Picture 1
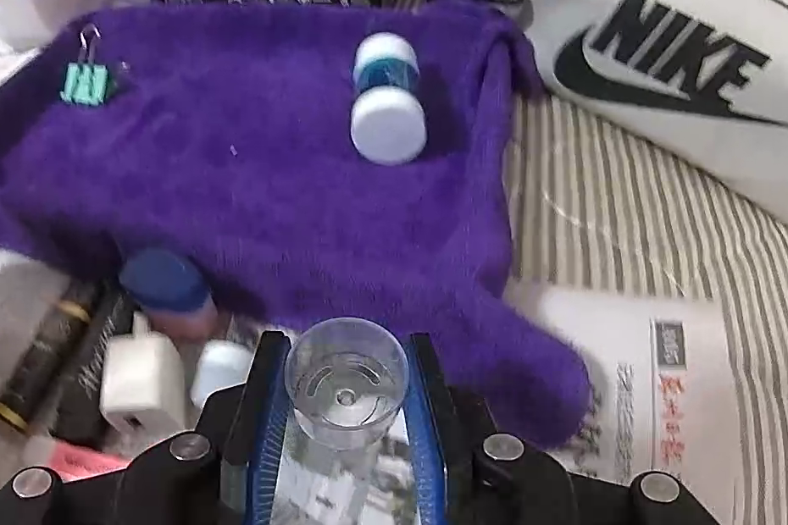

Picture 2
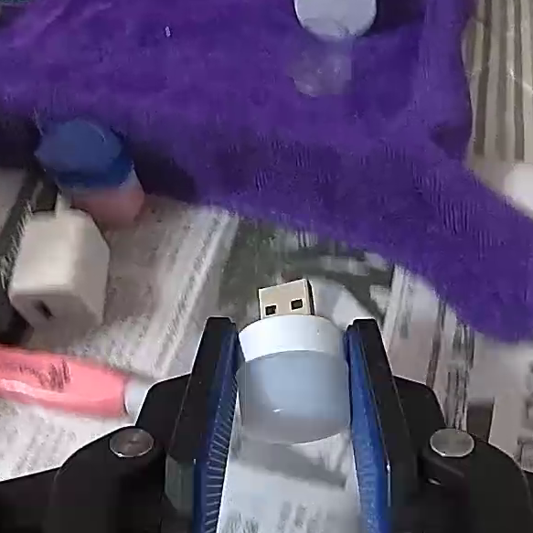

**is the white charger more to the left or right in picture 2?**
left

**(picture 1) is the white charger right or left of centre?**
left

